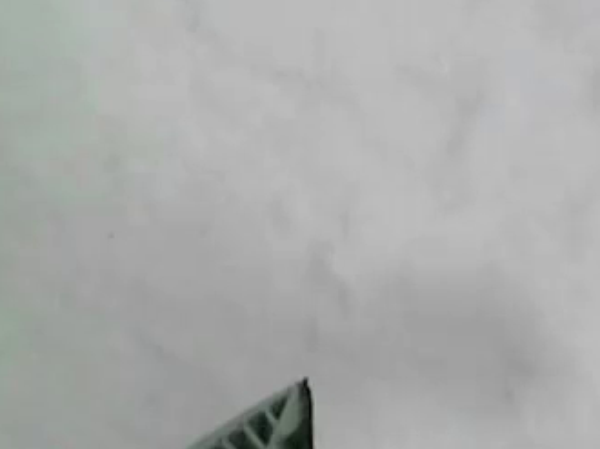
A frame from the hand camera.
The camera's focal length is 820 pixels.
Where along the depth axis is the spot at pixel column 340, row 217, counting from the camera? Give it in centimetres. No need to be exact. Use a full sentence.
Looking through the camera, the spot at pixel column 340, row 217 is about 16 cm away.
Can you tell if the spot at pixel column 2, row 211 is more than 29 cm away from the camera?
no
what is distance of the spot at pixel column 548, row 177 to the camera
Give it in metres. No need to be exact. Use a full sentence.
The z-distance from the camera to the spot at pixel column 548, row 177 is 0.15 m.
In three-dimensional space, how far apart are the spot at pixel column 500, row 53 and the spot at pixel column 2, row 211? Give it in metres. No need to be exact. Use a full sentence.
As the crow flies, the spot at pixel column 500, row 53 to the spot at pixel column 2, row 211 is 0.10 m.
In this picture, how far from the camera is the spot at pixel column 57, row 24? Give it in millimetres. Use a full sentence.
Seen from the camera, the spot at pixel column 57, row 24 lies at a depth of 170 mm.
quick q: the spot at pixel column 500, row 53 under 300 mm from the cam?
yes
